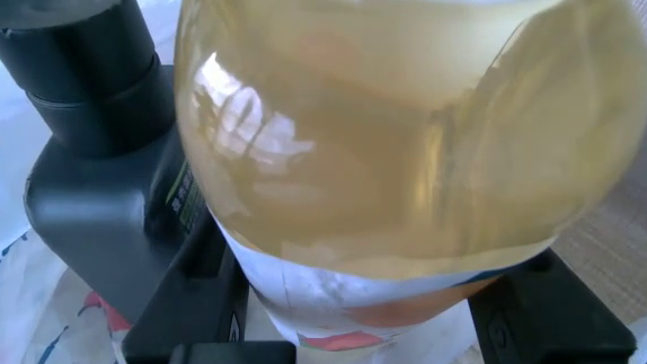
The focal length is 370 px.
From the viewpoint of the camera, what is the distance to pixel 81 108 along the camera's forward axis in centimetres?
8.2

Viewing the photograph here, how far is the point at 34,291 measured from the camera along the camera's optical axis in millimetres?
159

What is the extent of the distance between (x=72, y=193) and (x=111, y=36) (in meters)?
0.037

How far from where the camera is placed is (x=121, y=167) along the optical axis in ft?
0.296

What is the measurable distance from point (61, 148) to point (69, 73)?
0.025m

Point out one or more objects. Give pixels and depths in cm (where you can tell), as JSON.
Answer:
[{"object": "drink bottle", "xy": [407, 151]}, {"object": "pump bottle", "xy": [103, 151], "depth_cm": 9.0}]

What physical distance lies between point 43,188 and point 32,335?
0.347 feet

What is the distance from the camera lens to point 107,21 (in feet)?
0.248

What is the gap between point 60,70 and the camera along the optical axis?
7.5 cm

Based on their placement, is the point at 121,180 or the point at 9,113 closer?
the point at 121,180

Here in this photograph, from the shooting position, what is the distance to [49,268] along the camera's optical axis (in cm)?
16.4

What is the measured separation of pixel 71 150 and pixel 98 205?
0.057ft

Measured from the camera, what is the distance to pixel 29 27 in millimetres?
70

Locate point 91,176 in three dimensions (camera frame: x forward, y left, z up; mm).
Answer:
(88, 56, 1)

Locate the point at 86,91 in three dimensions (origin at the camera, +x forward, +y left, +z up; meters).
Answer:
(0.080, 0.053, 0.020)

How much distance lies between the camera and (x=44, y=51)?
0.237ft

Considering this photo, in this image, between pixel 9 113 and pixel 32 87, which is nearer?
pixel 32 87
